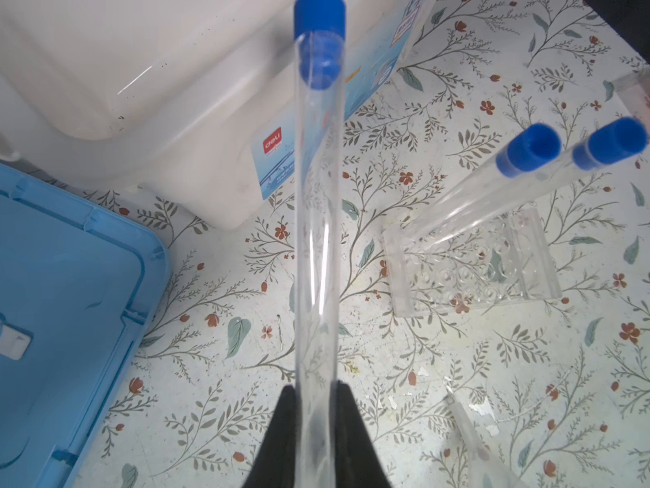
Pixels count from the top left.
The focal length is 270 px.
nearest to cam (the surface at <63, 178>|the surface at <574, 324>)	the surface at <63, 178>
estimated depth of the surface at <97, 297>	23.0 centimeters
the surface at <525, 212> depth (from camera)	28.9 centimeters
the surface at <436, 71> range from camera	31.8 centimeters
the surface at <436, 71> / the surface at <63, 178> distance	35.5 centimeters
